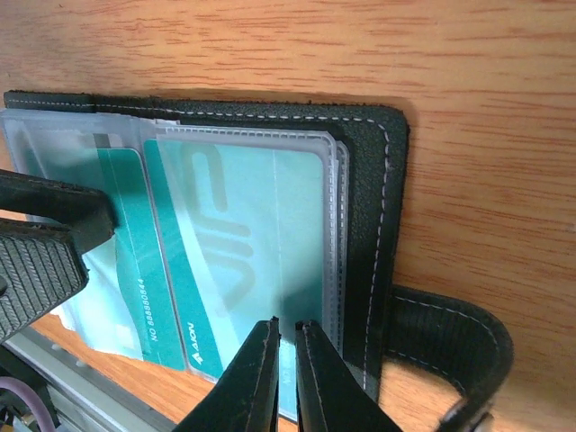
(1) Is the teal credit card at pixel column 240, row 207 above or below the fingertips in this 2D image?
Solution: above
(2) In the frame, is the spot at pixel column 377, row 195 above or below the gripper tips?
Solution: above
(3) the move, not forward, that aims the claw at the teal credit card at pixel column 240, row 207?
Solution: left: 1.2 centimetres / up: 3.5 centimetres
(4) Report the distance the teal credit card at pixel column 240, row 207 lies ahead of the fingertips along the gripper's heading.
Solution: 1.0 centimetres
